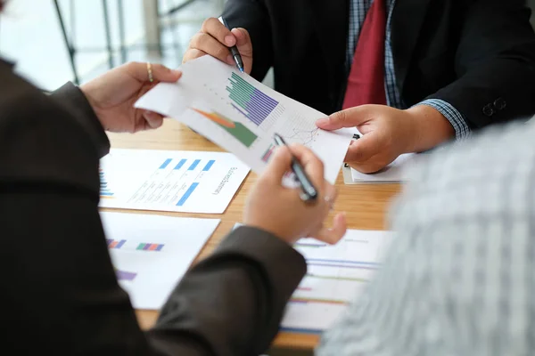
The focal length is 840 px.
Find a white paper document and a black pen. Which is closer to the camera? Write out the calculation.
White paper document: at (244, 115), depth ≈ 112.9 cm
Black pen: at (300, 174), depth ≈ 98.6 cm
Comparison: 98.6 < 112.9
Closer: black pen
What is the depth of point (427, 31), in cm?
154.2
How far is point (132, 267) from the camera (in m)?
1.070
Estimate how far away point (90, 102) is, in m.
1.199
